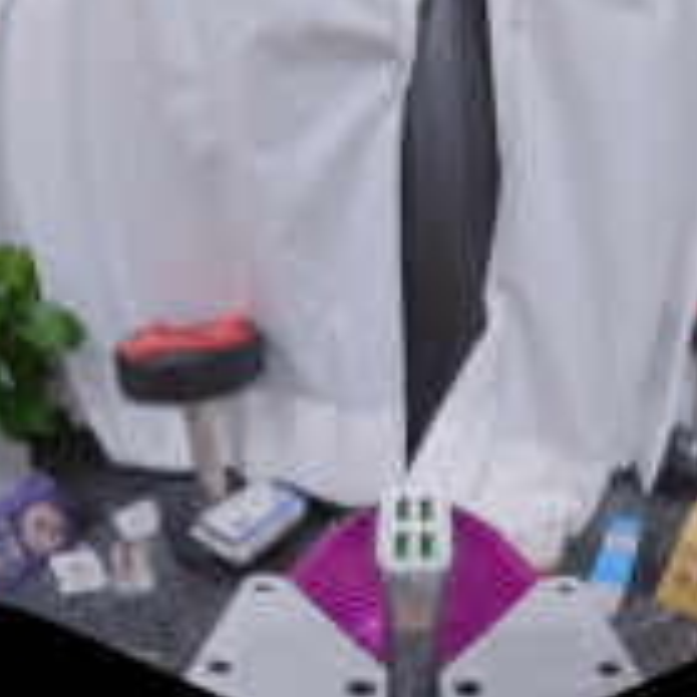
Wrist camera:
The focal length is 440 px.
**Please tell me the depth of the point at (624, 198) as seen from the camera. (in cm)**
It's about 31.4 cm away.

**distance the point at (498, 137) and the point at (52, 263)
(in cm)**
Approximately 53.6 cm.

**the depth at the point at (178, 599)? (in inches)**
That's 15.6 in.

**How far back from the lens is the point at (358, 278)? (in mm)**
Around 405 mm.

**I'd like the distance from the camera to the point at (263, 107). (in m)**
0.323 m.

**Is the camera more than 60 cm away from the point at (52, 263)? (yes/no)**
No

